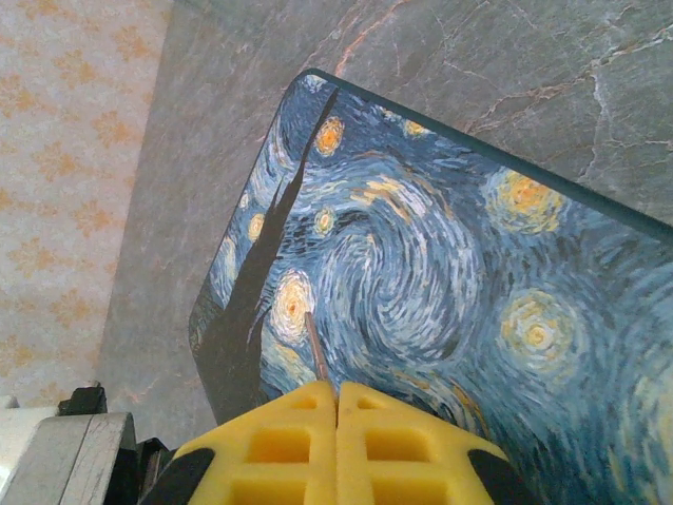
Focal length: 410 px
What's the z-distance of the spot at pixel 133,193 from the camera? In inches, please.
The range from the camera to the spot at pixel 133,193 is 23.3 inches.

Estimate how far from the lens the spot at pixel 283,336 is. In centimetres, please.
The range from the camera to the spot at pixel 283,336 is 13.1 centimetres.

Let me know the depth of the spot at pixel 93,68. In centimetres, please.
From the lens, the spot at pixel 93,68 is about 61.9 centimetres away.

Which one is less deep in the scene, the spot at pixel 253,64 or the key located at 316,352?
Between the key located at 316,352 and the spot at pixel 253,64, the nearer to the camera turns out to be the key located at 316,352.

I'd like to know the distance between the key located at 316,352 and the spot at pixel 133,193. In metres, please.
The segment joining the key located at 316,352 and the spot at pixel 133,193 has a length of 0.566 metres.

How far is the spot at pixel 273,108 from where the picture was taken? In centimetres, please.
The camera sees the spot at pixel 273,108 at a depth of 31.8 centimetres.

